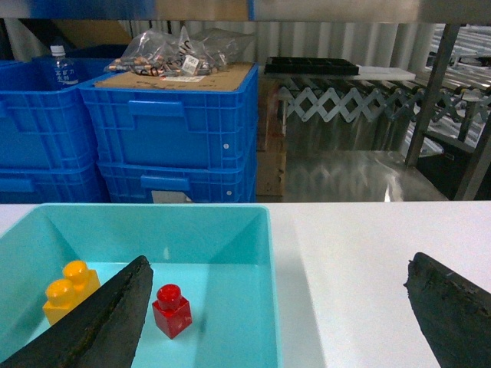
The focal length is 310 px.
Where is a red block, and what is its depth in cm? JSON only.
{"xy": [171, 306], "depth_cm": 33.6}
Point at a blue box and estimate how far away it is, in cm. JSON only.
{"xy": [189, 129], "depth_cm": 59.9}
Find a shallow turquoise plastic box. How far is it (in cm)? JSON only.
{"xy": [212, 251], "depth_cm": 44.1}
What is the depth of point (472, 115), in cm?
147.3
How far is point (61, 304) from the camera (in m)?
0.34
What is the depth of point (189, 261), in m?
0.45
